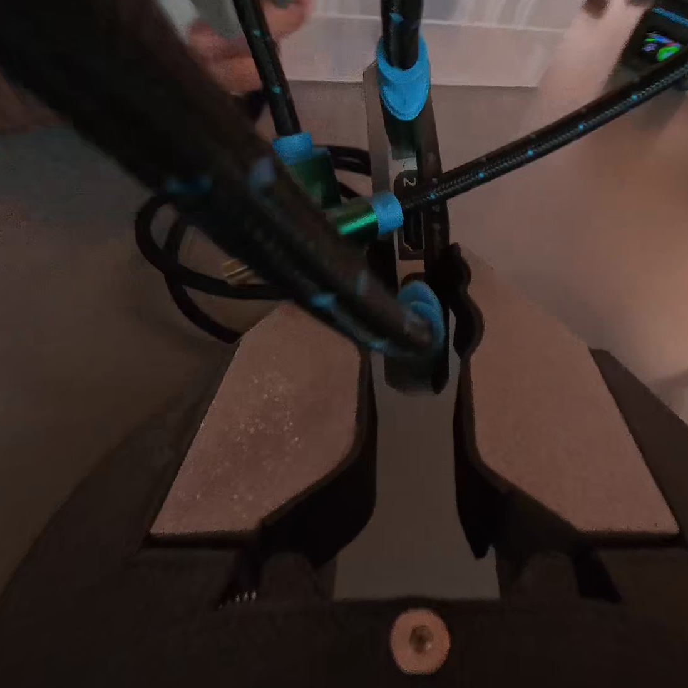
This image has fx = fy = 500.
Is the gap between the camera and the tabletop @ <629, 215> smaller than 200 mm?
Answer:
No.
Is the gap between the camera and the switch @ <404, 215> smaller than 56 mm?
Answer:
No.
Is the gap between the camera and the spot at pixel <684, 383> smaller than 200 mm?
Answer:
No.
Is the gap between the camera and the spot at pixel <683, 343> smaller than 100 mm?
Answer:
No.
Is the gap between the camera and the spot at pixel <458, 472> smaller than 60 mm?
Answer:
No.
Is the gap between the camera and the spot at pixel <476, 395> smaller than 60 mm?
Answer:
No.
